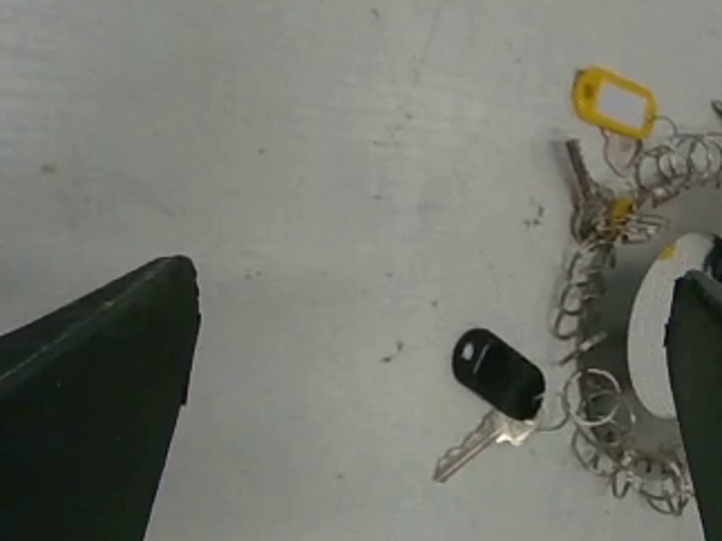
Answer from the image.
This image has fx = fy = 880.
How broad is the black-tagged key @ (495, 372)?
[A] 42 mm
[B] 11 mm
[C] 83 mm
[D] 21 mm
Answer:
[D]
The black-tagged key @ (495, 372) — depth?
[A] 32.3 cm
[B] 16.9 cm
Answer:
[A]
